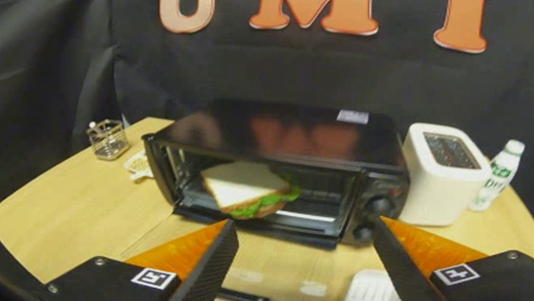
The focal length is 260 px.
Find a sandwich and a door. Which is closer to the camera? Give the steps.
Sandwich: pixel (252, 190), depth ≈ 38.0 cm
Door: pixel (267, 281), depth ≈ 32.5 cm
Comparison: 32.5 < 38.0
Answer: door
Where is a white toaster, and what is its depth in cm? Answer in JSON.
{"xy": [444, 171], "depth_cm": 34.2}
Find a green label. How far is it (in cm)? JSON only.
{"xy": [500, 173], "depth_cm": 38.8}
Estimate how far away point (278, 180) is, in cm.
40.0
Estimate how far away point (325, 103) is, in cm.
79.1
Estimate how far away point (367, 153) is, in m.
0.338
